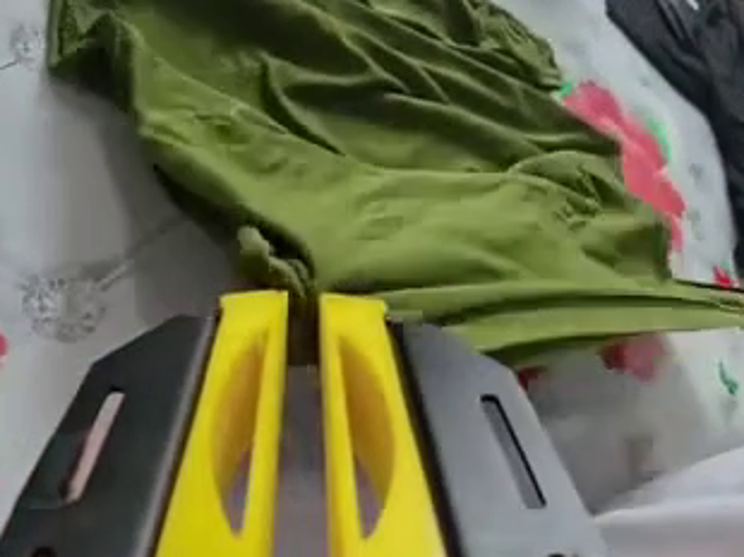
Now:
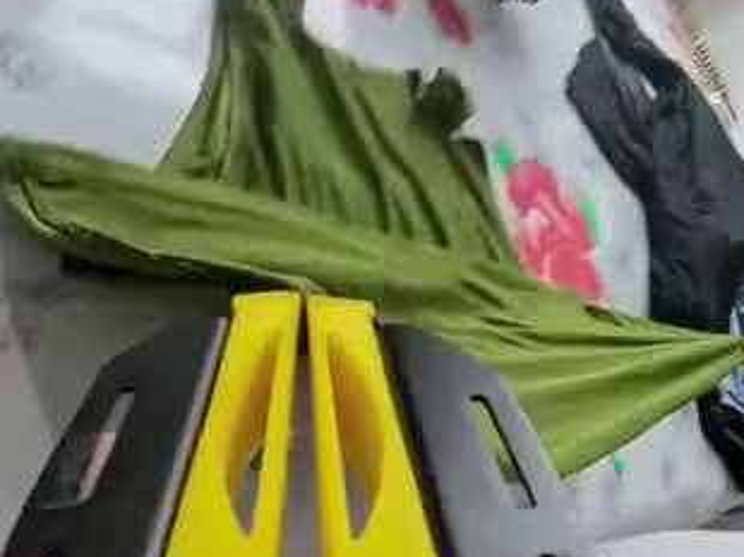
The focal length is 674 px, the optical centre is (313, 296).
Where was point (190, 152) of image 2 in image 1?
[231, 113]
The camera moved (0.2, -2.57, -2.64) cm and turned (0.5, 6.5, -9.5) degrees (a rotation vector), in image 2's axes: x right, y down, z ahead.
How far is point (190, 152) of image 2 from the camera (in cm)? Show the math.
In image 1: (231, 113)
Lens distortion: small
Without the rotation = (231, 113) rotated by (-0.5, -6.5, 9.5) degrees = (184, 98)
Parallax in y = 98 - 152 = -54 px
Pixels from centre = 98 - 296 = -198 px
Depth = (focal length * move down - pixels from centre * move ahead) / parallax = (674 * (-2.57) - (-198) * (-2.64)) / (-54) = (-1732.18 - 522.72) / (-54) = -2254.9 / (-54) = 41.8 cm
